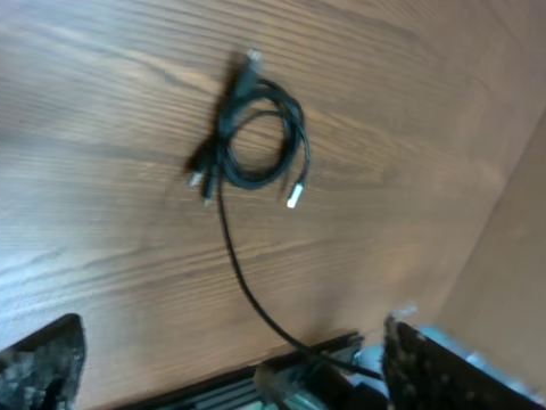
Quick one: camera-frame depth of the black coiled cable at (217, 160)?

34.2 cm

